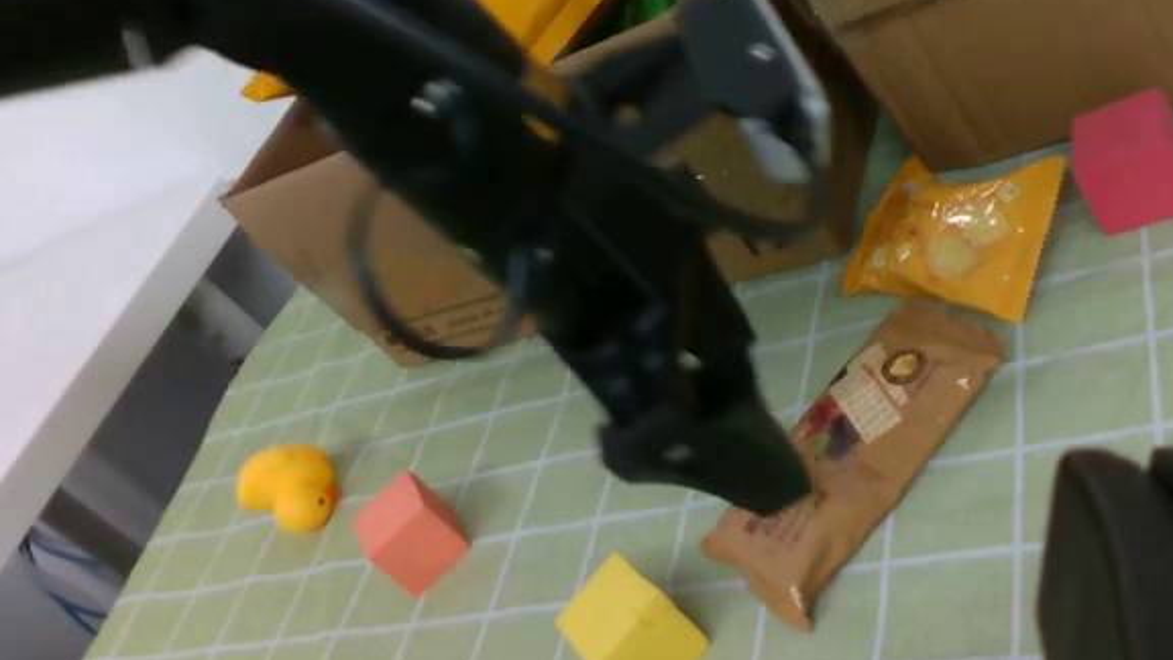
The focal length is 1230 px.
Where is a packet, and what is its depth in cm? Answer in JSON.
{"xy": [921, 367], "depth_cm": 49.5}
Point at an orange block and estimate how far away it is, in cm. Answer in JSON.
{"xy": [410, 530], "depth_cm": 57.8}
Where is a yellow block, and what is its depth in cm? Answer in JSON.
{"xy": [622, 626], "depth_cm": 45.7}
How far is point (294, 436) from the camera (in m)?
0.769
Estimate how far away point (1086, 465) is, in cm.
11.0
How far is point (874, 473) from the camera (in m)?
0.475
